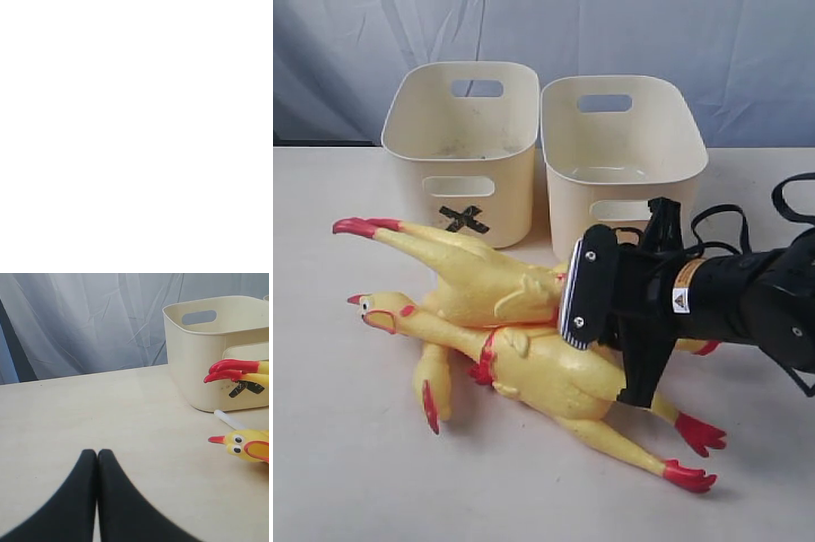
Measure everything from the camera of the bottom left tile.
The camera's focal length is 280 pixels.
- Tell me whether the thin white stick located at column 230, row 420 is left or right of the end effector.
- right
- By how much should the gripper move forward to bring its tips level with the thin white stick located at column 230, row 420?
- 0.300 m
